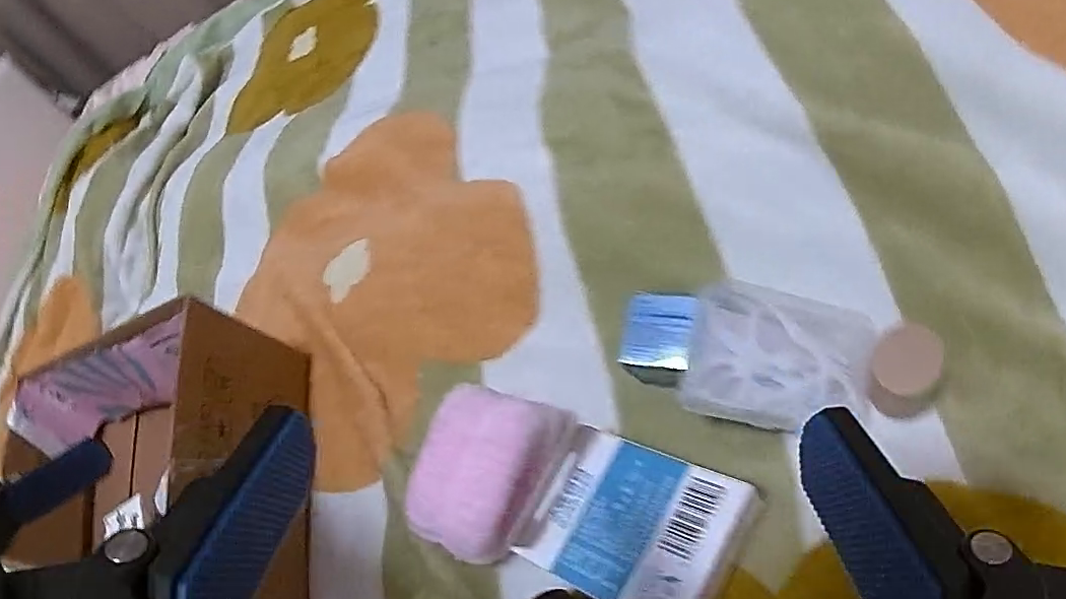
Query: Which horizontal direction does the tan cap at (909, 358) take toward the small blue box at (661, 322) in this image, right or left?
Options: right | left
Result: left
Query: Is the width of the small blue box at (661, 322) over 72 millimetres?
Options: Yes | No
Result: No
